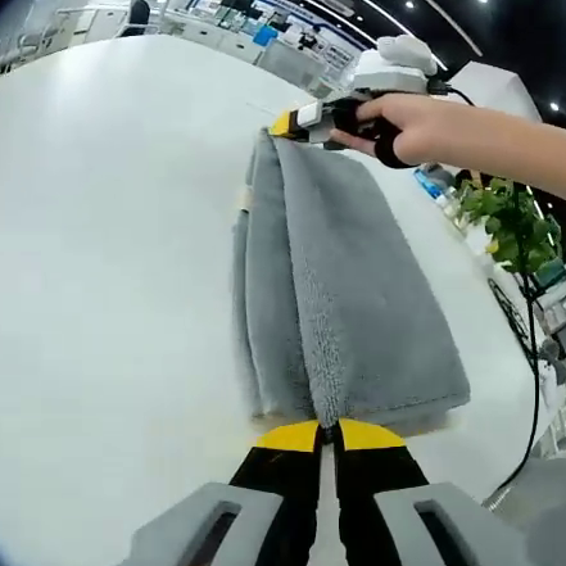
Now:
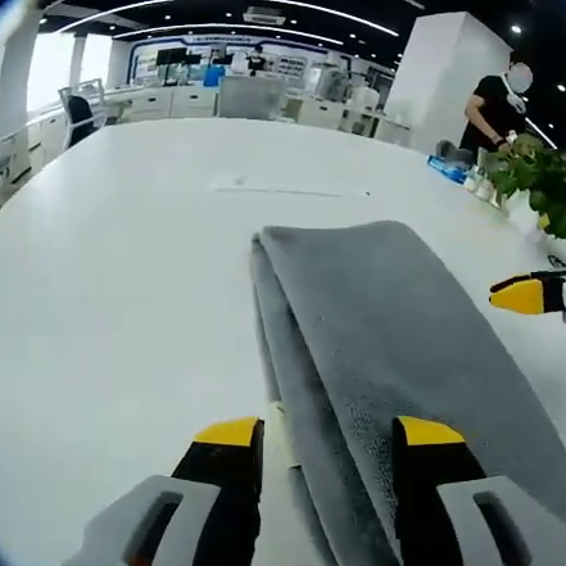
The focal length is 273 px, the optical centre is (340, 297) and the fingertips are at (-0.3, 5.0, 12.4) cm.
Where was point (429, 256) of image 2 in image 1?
[390, 212]
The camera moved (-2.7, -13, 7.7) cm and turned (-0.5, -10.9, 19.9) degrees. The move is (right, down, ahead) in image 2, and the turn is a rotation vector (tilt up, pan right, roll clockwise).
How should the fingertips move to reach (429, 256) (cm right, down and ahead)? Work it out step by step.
Match in image 1: (390, 212)
Lens distortion: too large to triangulate
Estimated depth ≈ 27.6 cm
Right of the camera ≈ 9.4 cm
Down from the camera ≈ -4.4 cm
From the fingertips = (right, down, depth) − fingertips = (9.4, -4.4, 27.6) − (-0.3, 5.0, 12.4) = (9.7, -9.4, 15.2) cm
Between the fingers? no
